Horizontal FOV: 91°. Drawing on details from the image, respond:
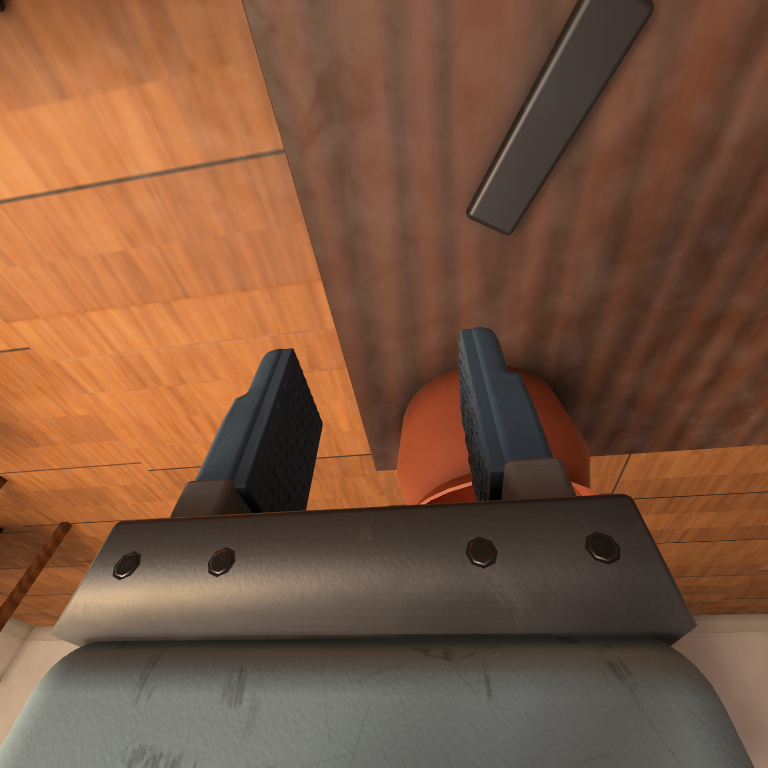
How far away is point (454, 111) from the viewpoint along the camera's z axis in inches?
11.95

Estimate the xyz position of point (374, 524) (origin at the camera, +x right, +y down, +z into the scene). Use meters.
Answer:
(-0.002, 0.024, 0.065)

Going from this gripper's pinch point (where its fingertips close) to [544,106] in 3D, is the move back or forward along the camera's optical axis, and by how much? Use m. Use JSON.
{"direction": "forward", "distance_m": 0.156}

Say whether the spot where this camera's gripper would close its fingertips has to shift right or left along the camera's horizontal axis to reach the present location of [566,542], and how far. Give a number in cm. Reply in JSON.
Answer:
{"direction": "right", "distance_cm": 2.8}

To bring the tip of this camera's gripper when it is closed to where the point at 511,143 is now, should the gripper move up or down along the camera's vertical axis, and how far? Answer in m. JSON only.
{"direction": "up", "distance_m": 0.194}

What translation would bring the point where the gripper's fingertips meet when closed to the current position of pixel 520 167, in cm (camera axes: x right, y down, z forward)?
(11.5, -18.1, 18.4)

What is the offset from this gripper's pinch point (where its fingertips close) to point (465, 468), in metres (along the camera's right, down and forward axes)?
(0.084, 0.087, 0.254)

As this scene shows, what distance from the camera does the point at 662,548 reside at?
1697 mm

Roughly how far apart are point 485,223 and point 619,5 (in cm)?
15.5

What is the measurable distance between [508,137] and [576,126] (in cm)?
5.2

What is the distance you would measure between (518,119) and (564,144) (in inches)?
1.71

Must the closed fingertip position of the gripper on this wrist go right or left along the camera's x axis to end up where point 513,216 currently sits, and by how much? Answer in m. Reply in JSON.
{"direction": "right", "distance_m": 0.118}

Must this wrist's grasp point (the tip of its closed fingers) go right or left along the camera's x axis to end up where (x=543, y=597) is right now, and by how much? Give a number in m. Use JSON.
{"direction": "right", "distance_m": 0.023}

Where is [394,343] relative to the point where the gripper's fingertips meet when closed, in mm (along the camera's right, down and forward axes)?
(13, -49, 328)

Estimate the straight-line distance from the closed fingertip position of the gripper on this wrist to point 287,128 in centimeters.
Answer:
29.2

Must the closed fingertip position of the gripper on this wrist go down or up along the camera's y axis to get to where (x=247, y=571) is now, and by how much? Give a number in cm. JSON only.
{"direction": "down", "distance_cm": 3.2}

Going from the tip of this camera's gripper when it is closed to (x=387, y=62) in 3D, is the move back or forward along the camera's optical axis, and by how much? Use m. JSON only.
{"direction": "forward", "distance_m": 0.153}

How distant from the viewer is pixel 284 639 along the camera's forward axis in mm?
57

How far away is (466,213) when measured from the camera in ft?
1.14

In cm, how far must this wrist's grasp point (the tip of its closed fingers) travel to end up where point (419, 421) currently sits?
33.2
